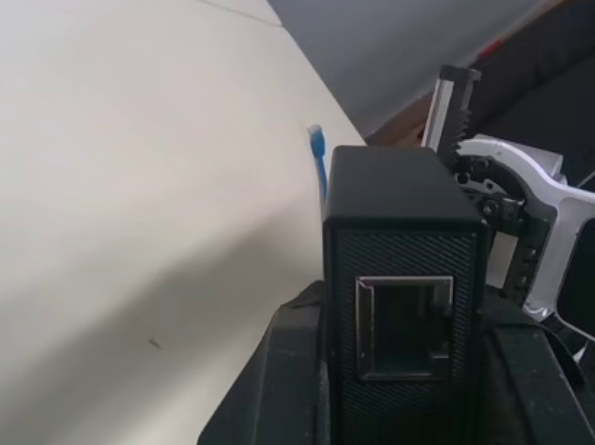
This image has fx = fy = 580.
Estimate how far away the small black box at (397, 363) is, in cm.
7.9
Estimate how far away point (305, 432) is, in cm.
6.2
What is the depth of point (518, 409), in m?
0.064
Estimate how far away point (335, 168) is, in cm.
10.0
